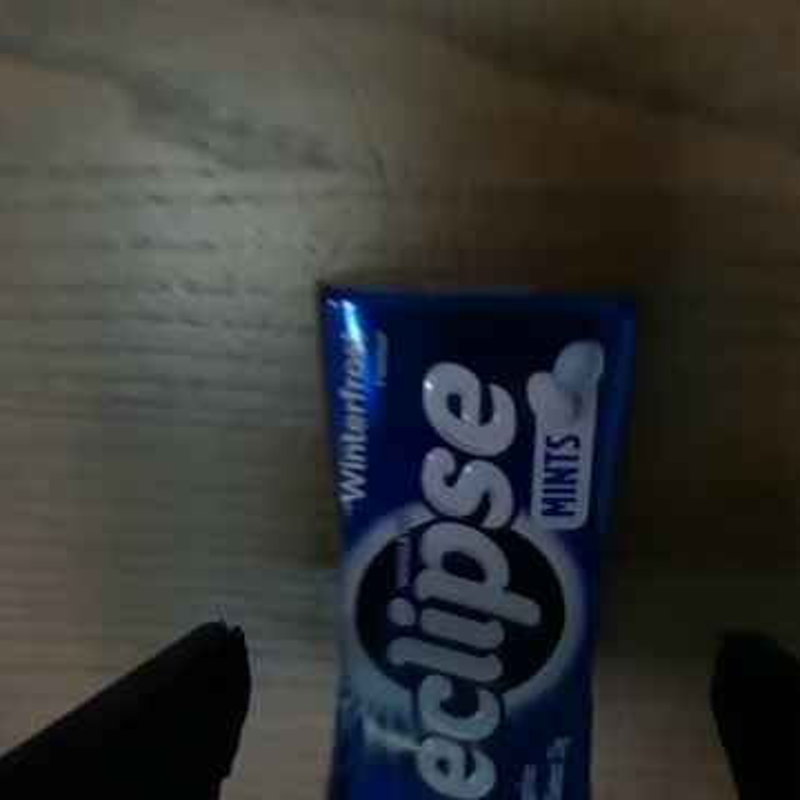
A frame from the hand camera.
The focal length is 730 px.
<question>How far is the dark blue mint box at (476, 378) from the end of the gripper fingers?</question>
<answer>About 3.8 centimetres.</answer>
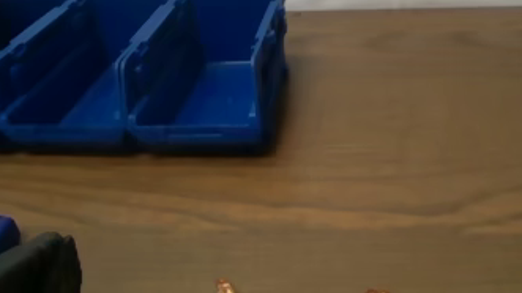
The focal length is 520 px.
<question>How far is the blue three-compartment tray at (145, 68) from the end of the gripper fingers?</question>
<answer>About 31.9 centimetres.</answer>
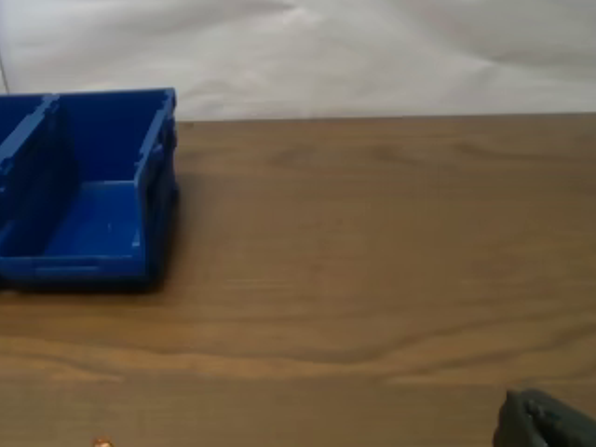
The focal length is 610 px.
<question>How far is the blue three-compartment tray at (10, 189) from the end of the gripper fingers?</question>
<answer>About 31.9 centimetres.</answer>
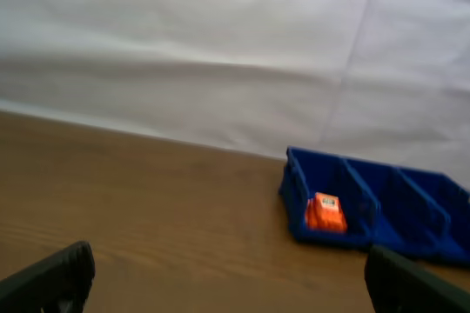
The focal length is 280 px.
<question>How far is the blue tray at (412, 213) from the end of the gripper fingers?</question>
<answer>About 44.3 centimetres.</answer>
